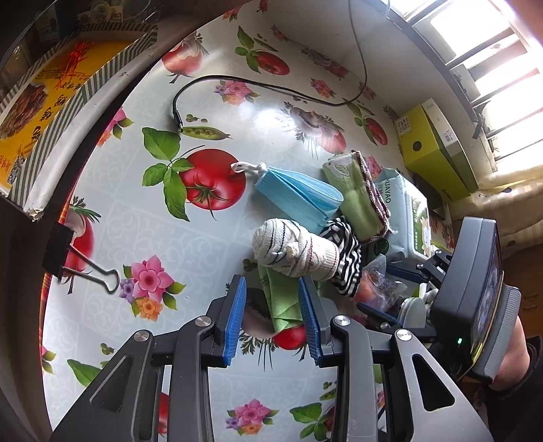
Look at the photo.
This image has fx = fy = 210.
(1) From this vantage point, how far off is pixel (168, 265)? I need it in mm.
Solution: 167 millimeters
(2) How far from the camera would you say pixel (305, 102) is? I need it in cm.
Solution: 28.3 centimeters
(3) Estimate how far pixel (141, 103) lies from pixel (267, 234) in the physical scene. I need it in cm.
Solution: 20.1 centimeters
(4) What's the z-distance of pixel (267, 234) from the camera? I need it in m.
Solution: 0.170 meters
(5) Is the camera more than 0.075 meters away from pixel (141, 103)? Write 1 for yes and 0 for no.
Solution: 1
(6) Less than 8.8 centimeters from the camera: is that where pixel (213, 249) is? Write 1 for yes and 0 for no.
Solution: 0
